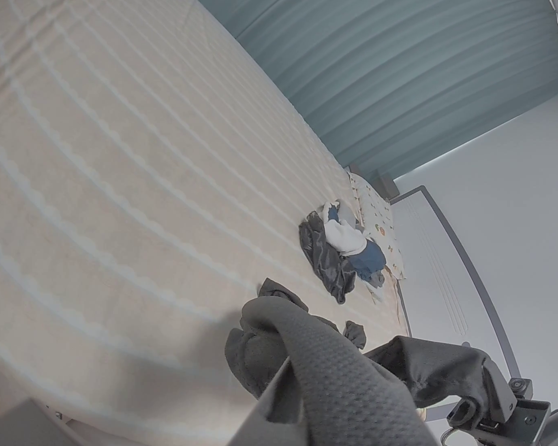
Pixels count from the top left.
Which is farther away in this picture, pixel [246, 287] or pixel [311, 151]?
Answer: Pixel [311, 151]
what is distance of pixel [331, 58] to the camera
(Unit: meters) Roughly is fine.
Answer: ~1.23 m
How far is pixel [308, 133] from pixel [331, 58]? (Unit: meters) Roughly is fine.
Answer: ~0.68 m
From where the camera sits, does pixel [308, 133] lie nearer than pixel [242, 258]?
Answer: No
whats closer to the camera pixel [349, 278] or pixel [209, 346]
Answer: Pixel [209, 346]
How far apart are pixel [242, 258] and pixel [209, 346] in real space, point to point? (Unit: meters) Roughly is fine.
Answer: ~0.16 m
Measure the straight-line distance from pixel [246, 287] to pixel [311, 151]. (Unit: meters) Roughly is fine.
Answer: ~0.85 m
